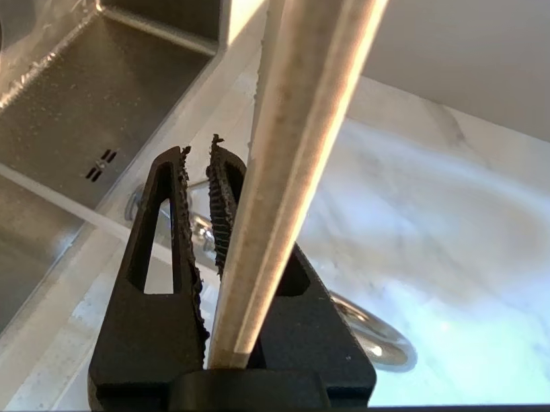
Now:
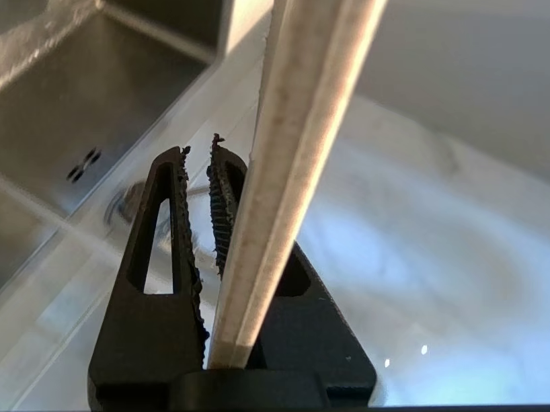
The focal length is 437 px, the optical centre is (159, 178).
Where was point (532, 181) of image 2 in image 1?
[537, 143]
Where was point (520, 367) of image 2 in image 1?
[542, 323]
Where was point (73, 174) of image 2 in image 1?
[92, 173]
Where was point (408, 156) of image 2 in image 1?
[413, 129]
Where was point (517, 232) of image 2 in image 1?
[527, 194]
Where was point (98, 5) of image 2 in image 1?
[99, 9]
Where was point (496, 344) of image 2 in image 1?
[517, 303]
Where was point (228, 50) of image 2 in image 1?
[230, 41]
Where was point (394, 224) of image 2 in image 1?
[406, 196]
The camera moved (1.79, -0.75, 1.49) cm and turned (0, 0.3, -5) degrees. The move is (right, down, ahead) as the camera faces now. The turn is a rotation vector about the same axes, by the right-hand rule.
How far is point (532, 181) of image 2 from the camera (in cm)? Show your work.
Same point in image 1: (537, 143)
Lens distortion: too large to triangulate
Estimated depth: about 64.3 cm
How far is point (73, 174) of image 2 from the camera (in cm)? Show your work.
Same point in image 1: (92, 173)
Lens distortion: small
Corrected for the turn = (92, 173) rotated by (0, -0.3, 5) degrees = (90, 167)
Shift in x = 90 - 73 = 17 px
Pixels from centre = 90 - 159 = -69 px
Depth = (focal length * move right - pixels from centre * move ahead) / shift = (437 * 1.79 - (-69) * 1.49) / 17 = (782.23 - (-102.81)) / 17 = 885.04 / 17 = 52.1 cm
